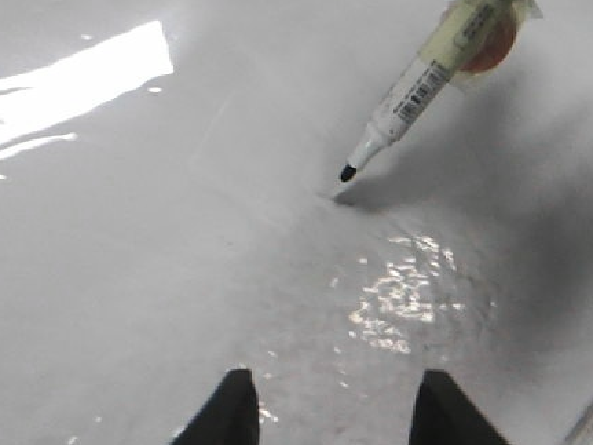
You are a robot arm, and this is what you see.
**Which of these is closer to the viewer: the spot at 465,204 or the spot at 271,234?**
The spot at 271,234.

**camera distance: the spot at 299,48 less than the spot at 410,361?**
Nope.

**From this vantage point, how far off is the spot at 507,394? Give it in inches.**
10.7 inches.

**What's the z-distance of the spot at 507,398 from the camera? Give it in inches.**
10.7 inches.

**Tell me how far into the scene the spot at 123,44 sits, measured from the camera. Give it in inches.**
10.3 inches.

